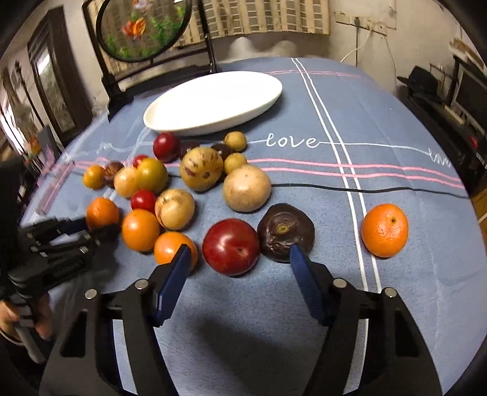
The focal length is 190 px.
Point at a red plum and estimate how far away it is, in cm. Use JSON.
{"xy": [231, 247], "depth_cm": 11.9}
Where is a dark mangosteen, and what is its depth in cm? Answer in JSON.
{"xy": [285, 232], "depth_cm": 13.0}
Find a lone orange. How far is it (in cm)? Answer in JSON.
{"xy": [384, 229], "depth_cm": 10.9}
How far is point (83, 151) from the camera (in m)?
0.338
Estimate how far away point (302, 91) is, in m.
0.298
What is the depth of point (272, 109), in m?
0.273
